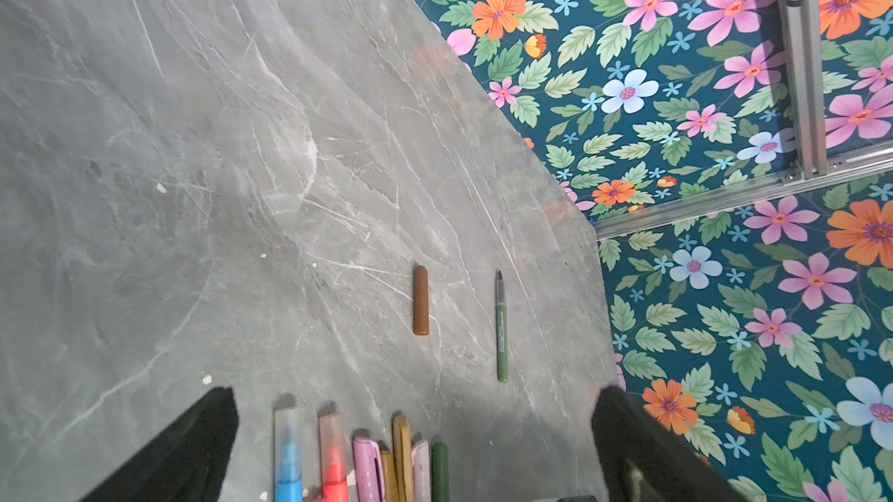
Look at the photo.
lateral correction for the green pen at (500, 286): Right
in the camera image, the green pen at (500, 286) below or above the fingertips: Above
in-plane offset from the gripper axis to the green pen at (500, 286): Right: 108 mm; down: 214 mm
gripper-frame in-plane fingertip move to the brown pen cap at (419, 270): Right: 5 mm; down: 128 mm
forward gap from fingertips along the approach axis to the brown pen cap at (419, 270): 225 mm
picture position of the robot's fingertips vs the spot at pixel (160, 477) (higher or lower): Higher
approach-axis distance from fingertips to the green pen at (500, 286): 307 mm
